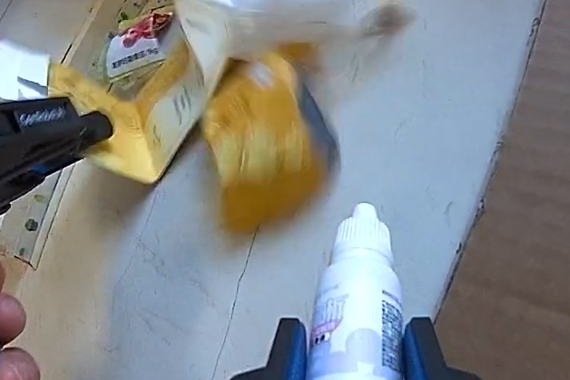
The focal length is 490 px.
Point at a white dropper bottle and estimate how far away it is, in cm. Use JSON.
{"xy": [356, 334], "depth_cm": 10.6}
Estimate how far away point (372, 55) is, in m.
0.226
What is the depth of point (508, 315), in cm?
15.2
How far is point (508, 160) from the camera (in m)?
0.168
